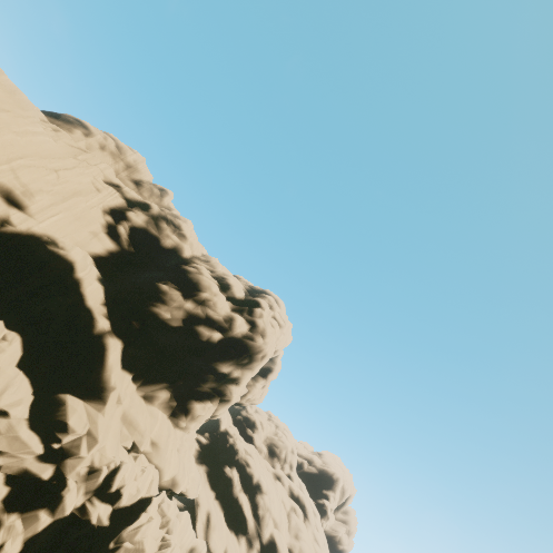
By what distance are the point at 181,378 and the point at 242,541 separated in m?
23.0

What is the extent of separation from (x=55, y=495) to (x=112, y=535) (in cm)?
333

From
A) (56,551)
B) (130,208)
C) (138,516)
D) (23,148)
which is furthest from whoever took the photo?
(130,208)

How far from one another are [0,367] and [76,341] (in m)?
4.30

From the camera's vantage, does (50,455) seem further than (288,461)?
No

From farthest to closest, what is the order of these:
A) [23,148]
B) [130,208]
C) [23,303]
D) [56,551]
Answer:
[130,208]
[23,148]
[23,303]
[56,551]

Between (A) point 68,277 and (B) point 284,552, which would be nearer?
(A) point 68,277

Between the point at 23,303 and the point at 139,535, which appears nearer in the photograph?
the point at 139,535

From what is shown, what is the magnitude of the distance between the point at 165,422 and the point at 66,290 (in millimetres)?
10719

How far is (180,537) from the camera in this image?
21.5 m

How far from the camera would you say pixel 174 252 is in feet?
109

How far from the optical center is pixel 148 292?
2562 cm

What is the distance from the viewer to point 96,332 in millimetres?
21413

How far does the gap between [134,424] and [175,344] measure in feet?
20.6

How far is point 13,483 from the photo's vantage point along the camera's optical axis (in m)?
14.8

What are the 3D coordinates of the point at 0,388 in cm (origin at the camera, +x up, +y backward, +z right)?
(-534, -1633, -1321)

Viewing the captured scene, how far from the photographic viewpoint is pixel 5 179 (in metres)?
20.8

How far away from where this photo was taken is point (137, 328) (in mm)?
23467

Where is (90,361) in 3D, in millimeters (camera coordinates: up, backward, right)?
(-5001, -20657, -11127)

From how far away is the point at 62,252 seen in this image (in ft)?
70.0

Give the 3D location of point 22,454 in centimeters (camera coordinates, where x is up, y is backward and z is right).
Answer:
(-788, -1540, -1132)

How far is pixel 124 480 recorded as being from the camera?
1798 cm

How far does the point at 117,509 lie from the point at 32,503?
163 inches
